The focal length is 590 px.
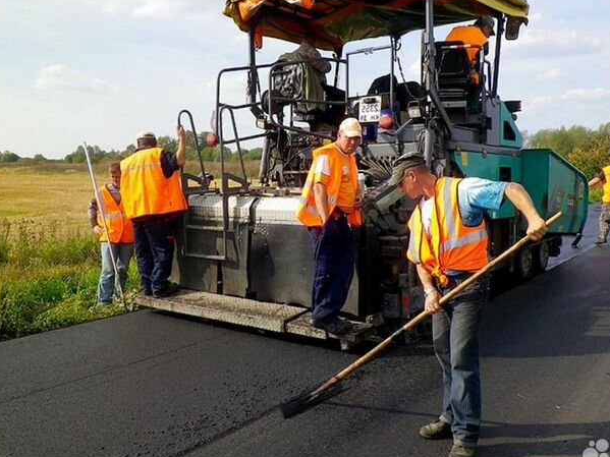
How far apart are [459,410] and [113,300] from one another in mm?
4605

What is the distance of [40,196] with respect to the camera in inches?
1027

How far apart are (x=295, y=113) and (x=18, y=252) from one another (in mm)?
4774

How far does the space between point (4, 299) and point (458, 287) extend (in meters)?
4.78

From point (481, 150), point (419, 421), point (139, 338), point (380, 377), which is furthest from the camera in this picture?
point (481, 150)

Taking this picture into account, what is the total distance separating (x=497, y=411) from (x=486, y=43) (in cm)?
452

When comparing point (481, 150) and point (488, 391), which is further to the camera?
point (481, 150)

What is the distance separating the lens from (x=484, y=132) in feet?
21.6

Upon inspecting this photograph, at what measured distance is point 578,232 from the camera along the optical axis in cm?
932

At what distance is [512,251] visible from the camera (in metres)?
2.91

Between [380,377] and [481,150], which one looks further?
[481,150]

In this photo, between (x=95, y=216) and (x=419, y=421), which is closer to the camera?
(x=419, y=421)

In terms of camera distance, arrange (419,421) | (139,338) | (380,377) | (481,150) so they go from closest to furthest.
(419,421) → (380,377) → (139,338) → (481,150)

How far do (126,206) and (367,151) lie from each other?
2.45 m

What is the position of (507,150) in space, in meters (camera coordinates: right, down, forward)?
(2.45, -0.95, 7.09)

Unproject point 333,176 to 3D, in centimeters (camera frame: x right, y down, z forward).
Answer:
(22, -40, 457)

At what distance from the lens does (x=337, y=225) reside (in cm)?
464

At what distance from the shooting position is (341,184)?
4605 millimetres

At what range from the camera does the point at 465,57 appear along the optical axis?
6.34m

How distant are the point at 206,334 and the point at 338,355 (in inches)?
52.8

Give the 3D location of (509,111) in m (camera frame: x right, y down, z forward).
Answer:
(2.59, -1.48, 7.41)

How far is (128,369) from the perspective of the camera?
14.7ft

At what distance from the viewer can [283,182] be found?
6668mm
